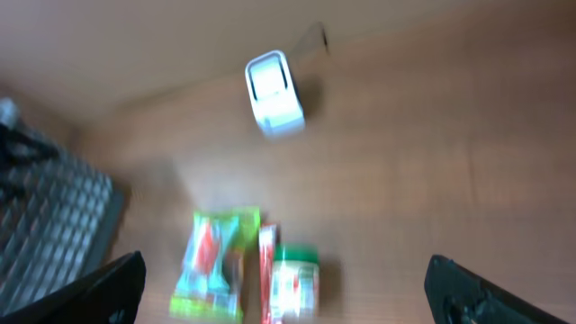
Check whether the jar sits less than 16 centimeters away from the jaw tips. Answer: No
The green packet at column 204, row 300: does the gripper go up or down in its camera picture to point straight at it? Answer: down
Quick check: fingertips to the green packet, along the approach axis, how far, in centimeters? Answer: 25.7
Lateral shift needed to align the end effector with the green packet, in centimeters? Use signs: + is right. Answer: -13.0
